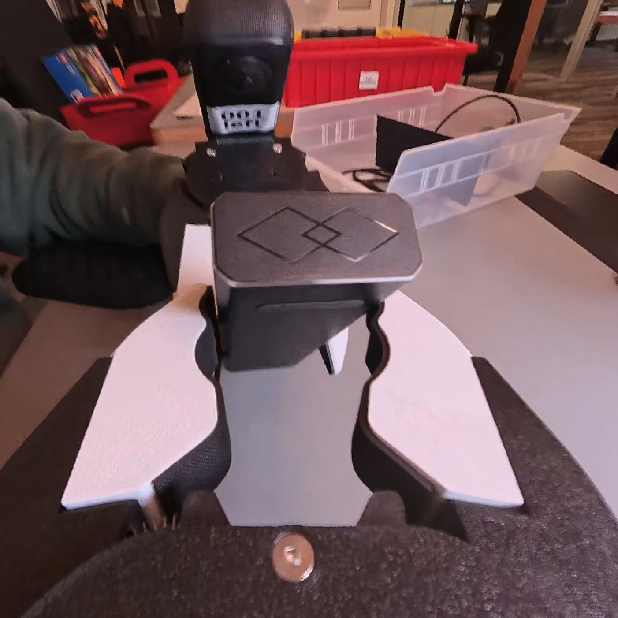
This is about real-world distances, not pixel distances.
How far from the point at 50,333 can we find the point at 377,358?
0.32 meters

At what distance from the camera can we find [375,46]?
919 millimetres

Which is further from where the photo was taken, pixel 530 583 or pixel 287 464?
pixel 287 464

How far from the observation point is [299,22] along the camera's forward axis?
4.026ft

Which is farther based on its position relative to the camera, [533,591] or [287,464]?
[287,464]

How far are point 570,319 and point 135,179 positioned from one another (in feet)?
1.33

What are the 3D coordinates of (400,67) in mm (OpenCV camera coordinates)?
(191, -516, 767)

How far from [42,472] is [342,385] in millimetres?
213

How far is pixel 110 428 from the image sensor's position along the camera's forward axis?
0.231 feet

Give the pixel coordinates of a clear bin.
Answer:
(465, 142)

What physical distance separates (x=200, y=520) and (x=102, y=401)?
37 millimetres

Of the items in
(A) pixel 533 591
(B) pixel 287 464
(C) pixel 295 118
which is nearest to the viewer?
(A) pixel 533 591

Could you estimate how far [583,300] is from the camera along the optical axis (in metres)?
0.33

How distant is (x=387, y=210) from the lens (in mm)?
93

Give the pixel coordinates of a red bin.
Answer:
(373, 68)

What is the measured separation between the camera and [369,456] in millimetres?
73

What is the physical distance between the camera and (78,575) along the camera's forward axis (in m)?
0.05

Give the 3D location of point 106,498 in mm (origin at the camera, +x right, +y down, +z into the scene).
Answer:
(-35, 32, 59)

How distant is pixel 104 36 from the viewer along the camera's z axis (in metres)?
3.23
